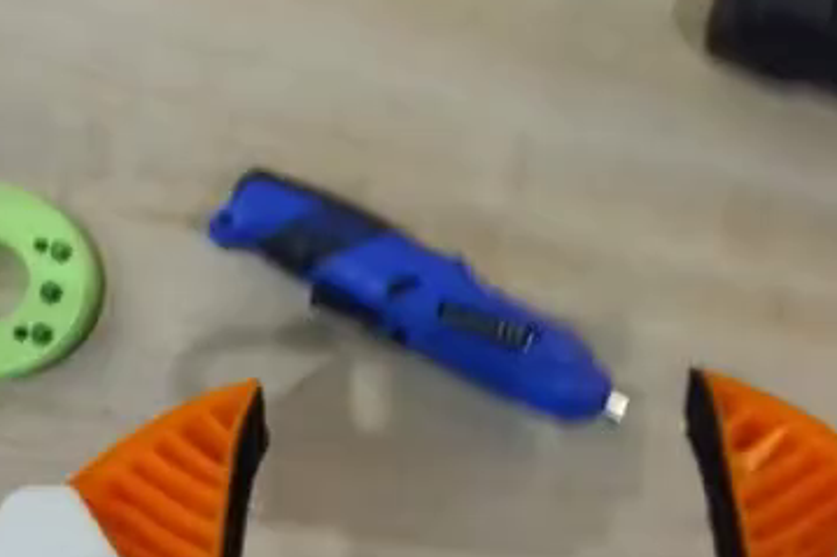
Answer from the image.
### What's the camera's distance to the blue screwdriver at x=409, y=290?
386 mm

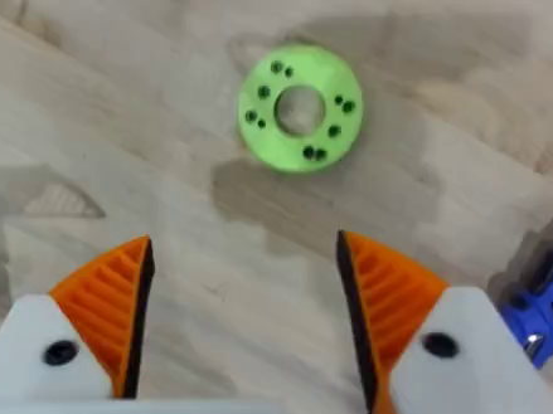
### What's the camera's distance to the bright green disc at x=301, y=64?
318 mm

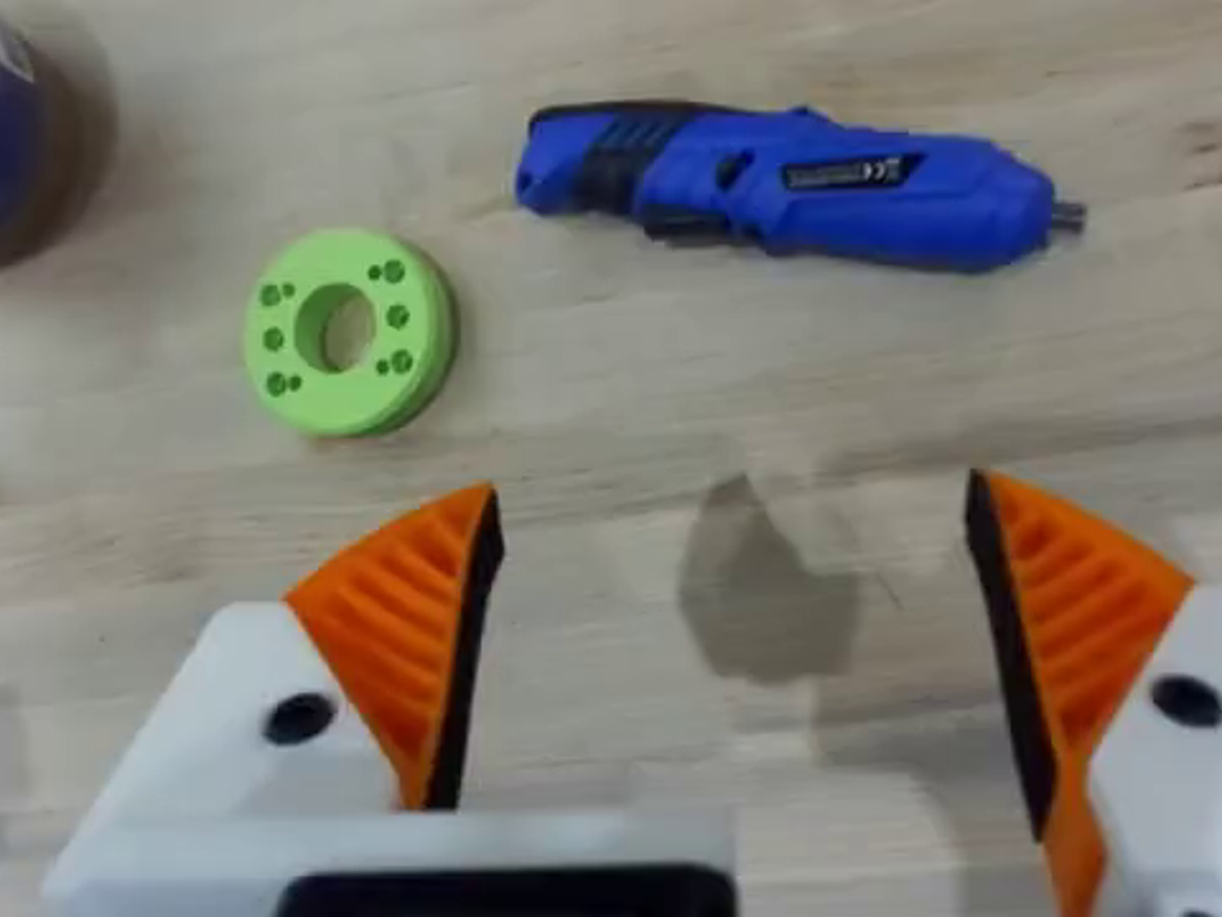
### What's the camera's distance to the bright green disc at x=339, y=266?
388 mm

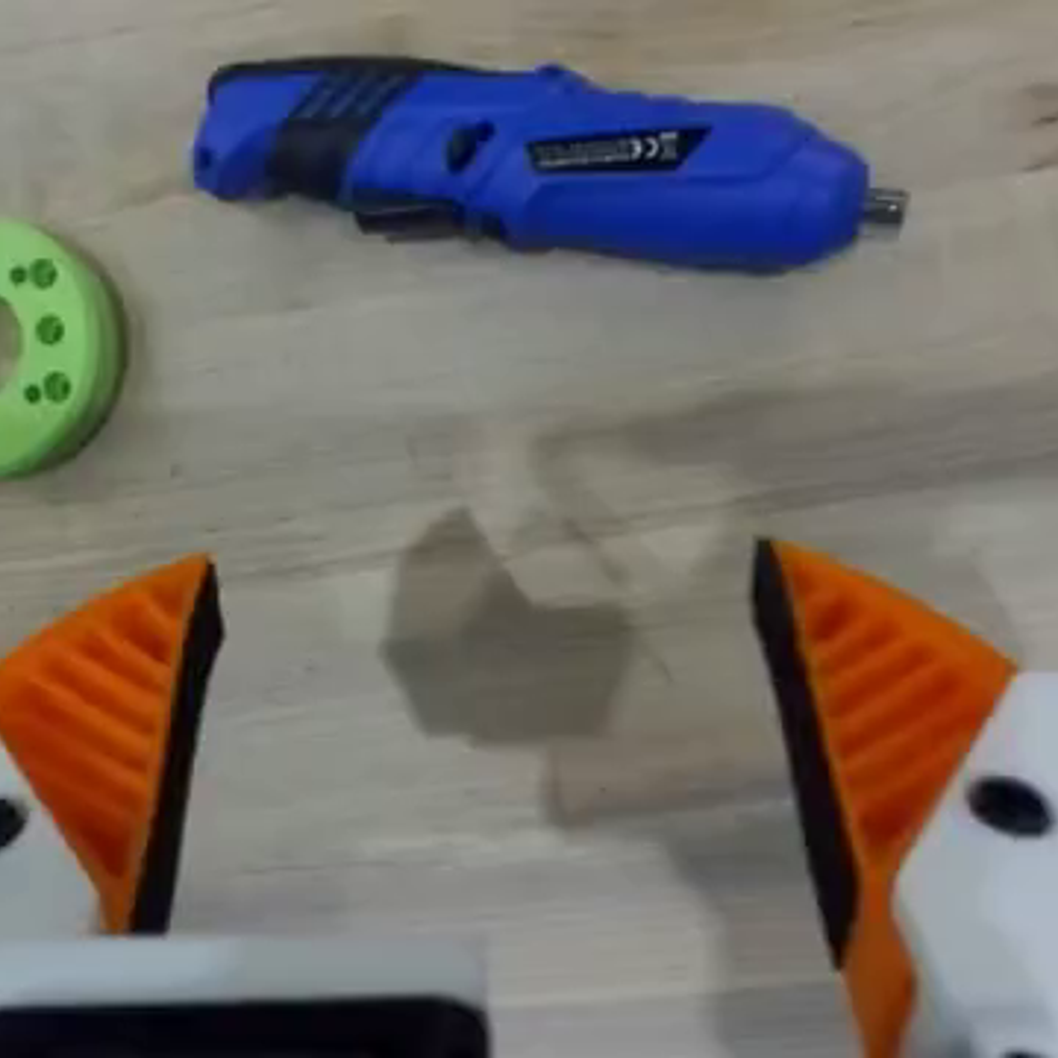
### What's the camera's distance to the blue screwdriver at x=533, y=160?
308 mm

